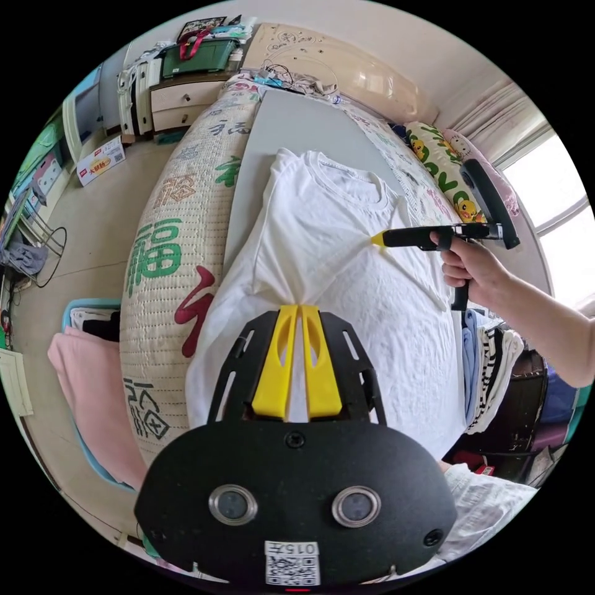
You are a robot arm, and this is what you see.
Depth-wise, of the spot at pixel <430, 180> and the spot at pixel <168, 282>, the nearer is the spot at pixel <168, 282>.
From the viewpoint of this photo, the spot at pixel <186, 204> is 24.1 centimetres away.
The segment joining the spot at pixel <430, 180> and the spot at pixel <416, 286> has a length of 119.8 centimetres.
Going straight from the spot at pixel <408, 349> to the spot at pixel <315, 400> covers 30.1 centimetres.
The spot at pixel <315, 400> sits 6.4 centimetres from the camera.
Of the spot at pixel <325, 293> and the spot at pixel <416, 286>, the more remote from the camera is the spot at pixel <416, 286>.
